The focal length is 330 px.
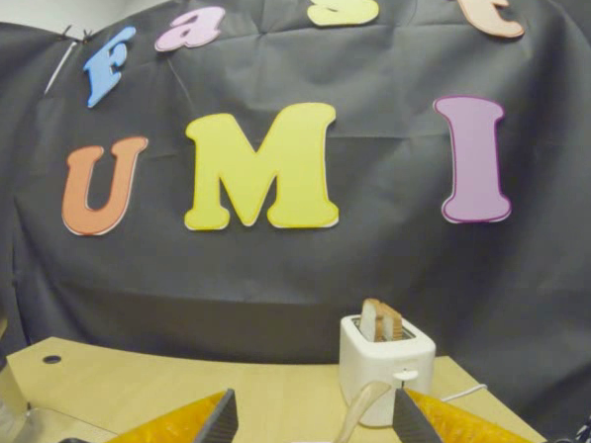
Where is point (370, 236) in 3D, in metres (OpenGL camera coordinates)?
(0.150, -0.031, -0.639)

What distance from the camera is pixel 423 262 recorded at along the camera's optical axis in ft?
2.031

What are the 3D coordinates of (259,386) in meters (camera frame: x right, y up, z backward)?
(-0.076, -0.369, -0.571)

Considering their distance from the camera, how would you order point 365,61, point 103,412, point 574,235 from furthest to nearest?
point 365,61
point 574,235
point 103,412

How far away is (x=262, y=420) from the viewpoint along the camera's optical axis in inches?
17.16

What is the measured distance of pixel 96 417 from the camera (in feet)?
1.276

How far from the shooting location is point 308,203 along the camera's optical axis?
0.676 meters

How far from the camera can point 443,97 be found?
619mm

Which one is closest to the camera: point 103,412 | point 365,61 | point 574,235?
point 103,412

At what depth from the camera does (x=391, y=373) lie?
0.385m

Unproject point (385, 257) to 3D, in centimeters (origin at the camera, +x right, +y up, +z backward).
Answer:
(18.2, -7.8, -63.4)

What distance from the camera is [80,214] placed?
0.822m

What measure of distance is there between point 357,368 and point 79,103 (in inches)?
49.56

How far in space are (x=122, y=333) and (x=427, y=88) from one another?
1.033 m

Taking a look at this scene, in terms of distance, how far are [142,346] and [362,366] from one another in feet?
2.068

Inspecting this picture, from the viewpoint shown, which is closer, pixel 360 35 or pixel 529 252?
pixel 529 252

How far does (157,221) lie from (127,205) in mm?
125

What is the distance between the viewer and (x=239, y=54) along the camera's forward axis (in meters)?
0.782

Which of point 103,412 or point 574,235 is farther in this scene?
point 574,235

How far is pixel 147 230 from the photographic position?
30.14 inches

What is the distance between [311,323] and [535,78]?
2.815 ft

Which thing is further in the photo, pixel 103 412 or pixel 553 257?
pixel 553 257

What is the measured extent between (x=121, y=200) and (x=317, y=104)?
0.573 m
